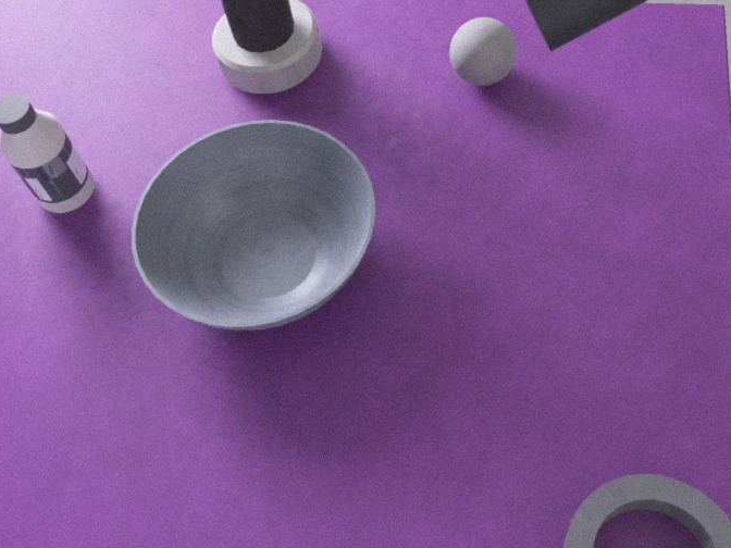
Prompt: Depth to the ball located at <483, 51>, please.
Response: 72.3 centimeters

Prompt: Where along the depth axis is the bottle located at <41, 154>, counting from the camera?
Response: 68.8 centimeters

Prompt: how far is the ball located at <483, 51> from the spot at pixel <131, 145> in real life
Response: 32.3 centimeters

Prompt: Estimate the real-world distance between the spot at pixel <23, 129> and the bowl located at <254, 224>.
Response: 19.3 centimeters

Prompt: Is the spot at pixel <94, 12> set back farther from the camera than the spot at pixel <23, 129>? Return a boolean.
Response: true

Prompt: At what distance from the camera does the bowl located at <254, 224> appear?
Response: 71.7 centimeters

Prompt: What's the straight distance from the spot at pixel <94, 12> over to the bottle located at <41, 154>?
Response: 25.3 centimeters

Prompt: From this vantage point, how far off is the spot at pixel <223, 59>?
Response: 77.5 centimeters

